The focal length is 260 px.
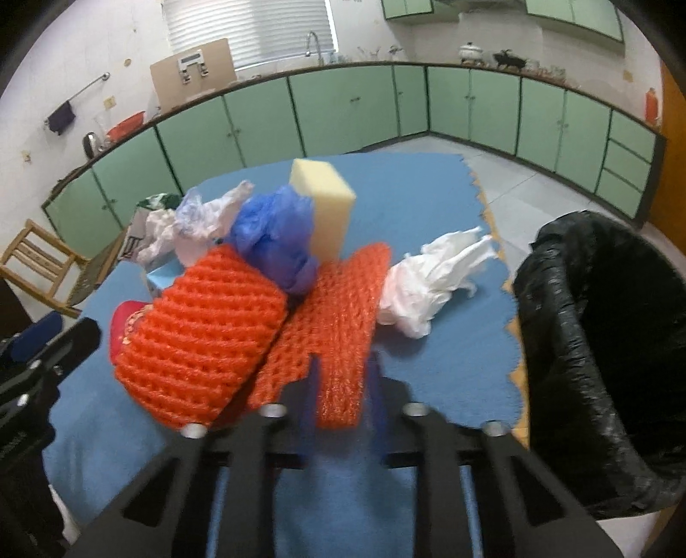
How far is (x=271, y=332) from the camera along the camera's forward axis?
0.144 meters

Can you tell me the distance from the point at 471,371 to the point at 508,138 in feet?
7.364

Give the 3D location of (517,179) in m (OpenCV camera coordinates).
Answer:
(1.176, -0.765, 1.387)

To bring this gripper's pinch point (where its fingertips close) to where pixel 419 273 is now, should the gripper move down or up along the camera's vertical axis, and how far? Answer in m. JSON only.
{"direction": "up", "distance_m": 0.048}

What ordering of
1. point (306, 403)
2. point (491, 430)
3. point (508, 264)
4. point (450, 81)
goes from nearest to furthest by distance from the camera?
point (491, 430) < point (306, 403) < point (508, 264) < point (450, 81)

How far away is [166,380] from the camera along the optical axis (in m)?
0.105

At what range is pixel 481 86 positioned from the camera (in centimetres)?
140.2

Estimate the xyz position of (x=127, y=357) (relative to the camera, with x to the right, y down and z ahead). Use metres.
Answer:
(-0.117, 0.035, 0.104)

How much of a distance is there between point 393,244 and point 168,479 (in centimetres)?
23.5

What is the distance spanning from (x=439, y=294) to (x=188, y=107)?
1.673 meters

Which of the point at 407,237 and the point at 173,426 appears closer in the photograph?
the point at 173,426

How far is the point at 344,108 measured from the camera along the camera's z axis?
1586 mm

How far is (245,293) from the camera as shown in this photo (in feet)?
0.484

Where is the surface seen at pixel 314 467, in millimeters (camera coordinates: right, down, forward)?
(-16, 96, 122)

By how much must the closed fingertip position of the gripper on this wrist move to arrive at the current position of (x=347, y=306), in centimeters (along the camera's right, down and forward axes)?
(0.1, -2.8, 2.5)

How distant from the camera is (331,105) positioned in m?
1.520

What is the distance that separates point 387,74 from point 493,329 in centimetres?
227.0

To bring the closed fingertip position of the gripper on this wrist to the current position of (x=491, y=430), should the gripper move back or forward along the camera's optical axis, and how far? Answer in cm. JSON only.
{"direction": "back", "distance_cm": 6.6}

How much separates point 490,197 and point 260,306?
150.3 cm

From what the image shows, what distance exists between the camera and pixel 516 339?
0.150 metres

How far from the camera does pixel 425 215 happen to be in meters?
0.265

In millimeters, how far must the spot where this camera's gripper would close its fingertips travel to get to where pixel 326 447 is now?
51

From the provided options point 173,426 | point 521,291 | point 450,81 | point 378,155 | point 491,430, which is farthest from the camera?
point 450,81

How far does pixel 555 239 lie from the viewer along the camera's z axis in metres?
0.180

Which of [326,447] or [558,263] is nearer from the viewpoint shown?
[326,447]

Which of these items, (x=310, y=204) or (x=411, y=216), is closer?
(x=310, y=204)

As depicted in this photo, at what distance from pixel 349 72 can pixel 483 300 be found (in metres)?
2.006
